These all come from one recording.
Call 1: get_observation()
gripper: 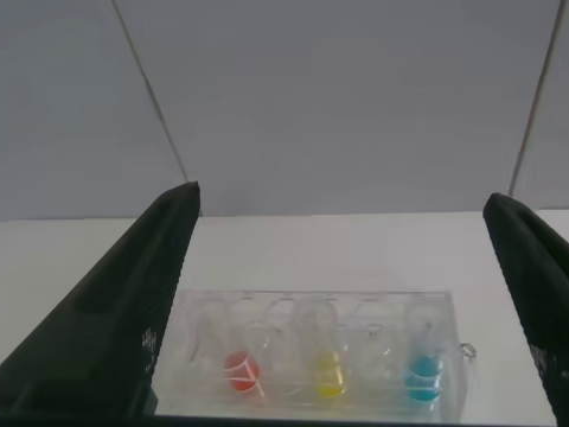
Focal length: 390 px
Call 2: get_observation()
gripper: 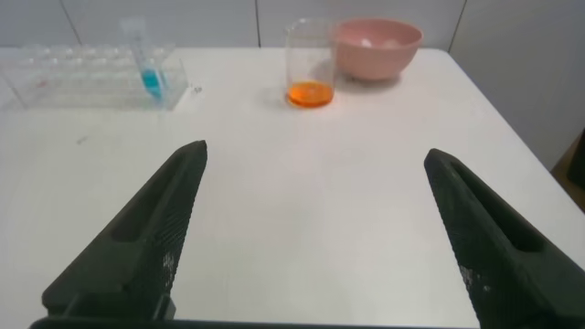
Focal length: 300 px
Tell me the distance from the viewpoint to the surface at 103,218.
0.300 m.
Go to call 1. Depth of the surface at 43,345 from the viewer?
0.070 m.
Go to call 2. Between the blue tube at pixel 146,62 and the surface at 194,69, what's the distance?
0.151 m.
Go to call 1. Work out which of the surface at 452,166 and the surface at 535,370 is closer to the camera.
The surface at 535,370.
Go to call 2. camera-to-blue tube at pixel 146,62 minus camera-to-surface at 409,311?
0.191 m.
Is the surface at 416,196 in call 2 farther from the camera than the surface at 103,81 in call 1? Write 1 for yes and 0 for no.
0
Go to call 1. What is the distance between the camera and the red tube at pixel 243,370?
0.337 m.
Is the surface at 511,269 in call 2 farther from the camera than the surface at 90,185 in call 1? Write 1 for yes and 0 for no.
0
